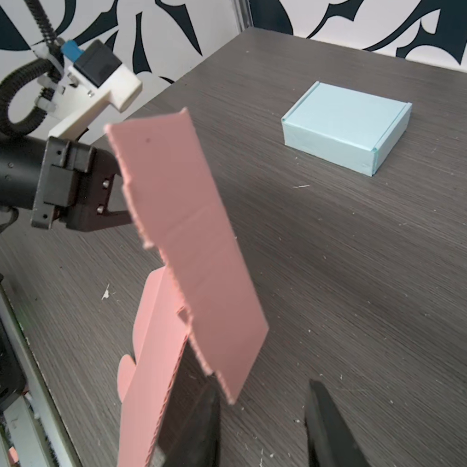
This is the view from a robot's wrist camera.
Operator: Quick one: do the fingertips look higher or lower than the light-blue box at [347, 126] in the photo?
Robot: Lower
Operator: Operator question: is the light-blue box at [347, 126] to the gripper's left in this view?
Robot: No
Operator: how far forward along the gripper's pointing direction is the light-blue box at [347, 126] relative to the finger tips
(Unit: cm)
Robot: Around 37.3 cm
